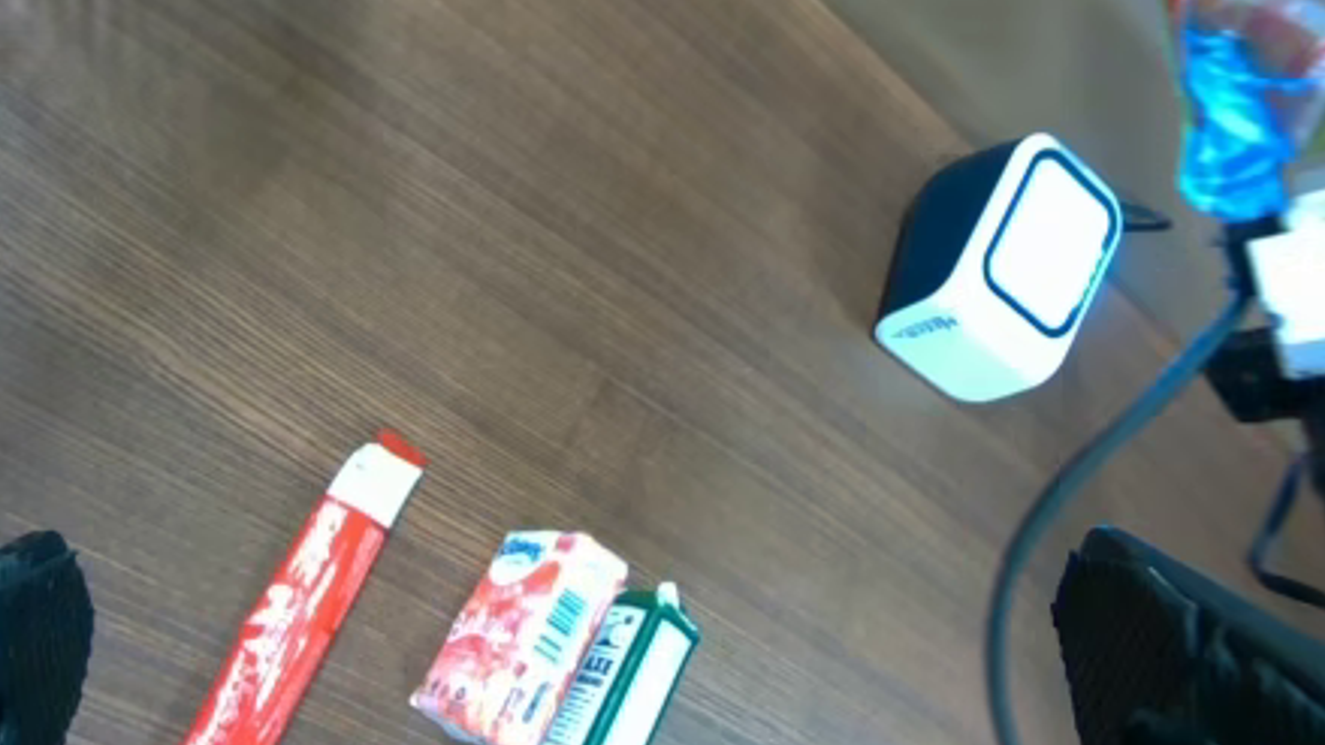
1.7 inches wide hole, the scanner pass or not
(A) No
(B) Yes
(A)
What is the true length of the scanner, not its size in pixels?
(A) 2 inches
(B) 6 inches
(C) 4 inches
(B)
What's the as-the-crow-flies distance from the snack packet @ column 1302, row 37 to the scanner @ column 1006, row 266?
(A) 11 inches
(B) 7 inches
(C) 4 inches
(B)
